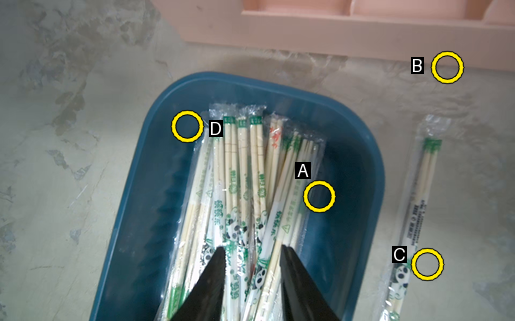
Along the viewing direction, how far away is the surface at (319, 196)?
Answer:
16.8 centimeters
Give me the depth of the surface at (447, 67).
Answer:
16.1 centimeters
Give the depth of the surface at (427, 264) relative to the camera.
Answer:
15.2 centimeters
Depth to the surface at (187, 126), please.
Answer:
17.2 centimeters
